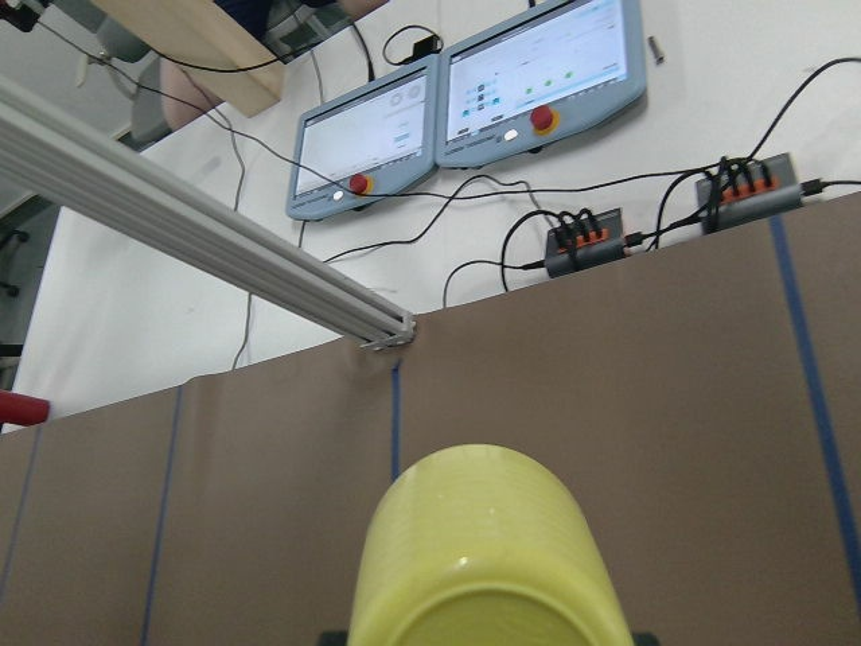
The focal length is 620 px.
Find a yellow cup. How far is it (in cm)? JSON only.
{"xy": [482, 557], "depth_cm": 11.9}
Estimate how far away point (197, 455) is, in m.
0.854
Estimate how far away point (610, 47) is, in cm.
78.7
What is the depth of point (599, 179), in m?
0.766
